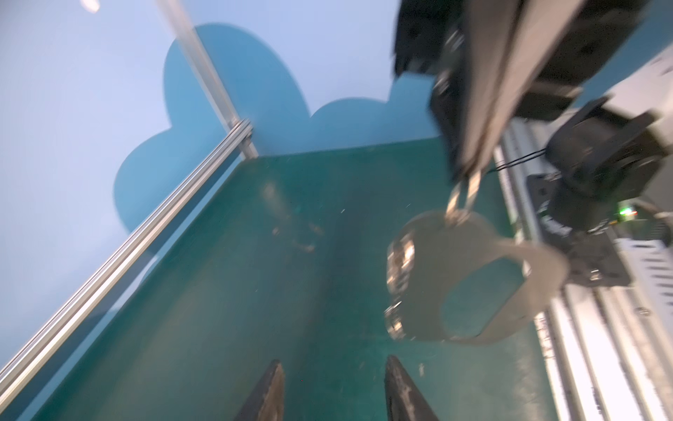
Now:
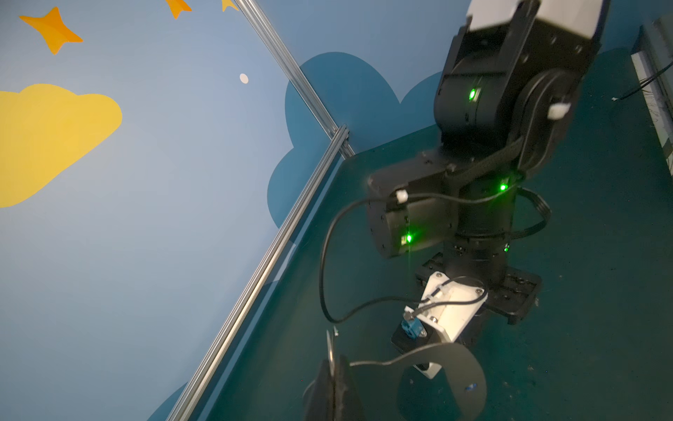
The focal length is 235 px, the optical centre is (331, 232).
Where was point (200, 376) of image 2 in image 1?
out of view
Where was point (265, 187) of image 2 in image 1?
[111, 173]
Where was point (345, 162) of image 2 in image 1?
[243, 164]
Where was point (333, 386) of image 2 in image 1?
on the gripper
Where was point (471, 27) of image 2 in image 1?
moved
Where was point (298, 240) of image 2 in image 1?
[163, 252]
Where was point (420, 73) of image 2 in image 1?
[336, 92]
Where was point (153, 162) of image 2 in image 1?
out of view
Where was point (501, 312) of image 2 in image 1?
moved
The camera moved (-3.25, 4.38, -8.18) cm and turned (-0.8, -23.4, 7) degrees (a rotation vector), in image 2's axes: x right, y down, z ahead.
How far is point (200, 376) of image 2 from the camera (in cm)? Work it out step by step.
Match in image 1: out of view, so can't triangulate
Estimated depth ≈ 49.9 cm
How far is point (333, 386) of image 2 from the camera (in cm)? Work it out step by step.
Match in image 1: it moves with the camera, so can't triangulate
Estimated depth ≈ 7.7 cm
